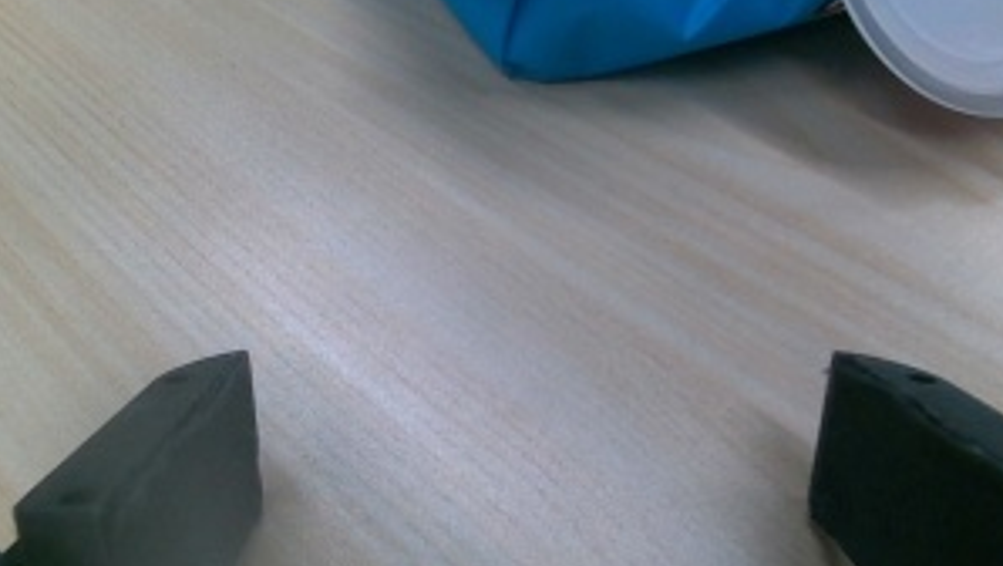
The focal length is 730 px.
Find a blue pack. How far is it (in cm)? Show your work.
Location: (577, 11)
Edge pixels: (459, 13), (812, 13)
Size in pixels = 812 − 459 = 353 px
Actual size ≈ 6.2 cm
Distance from the camera = focal length × actual size ÷ size in pixels = 730 × 6.2 ÷ 353 = 12.8 cm
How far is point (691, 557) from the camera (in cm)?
9.9
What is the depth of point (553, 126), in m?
0.14
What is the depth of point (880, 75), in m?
0.14
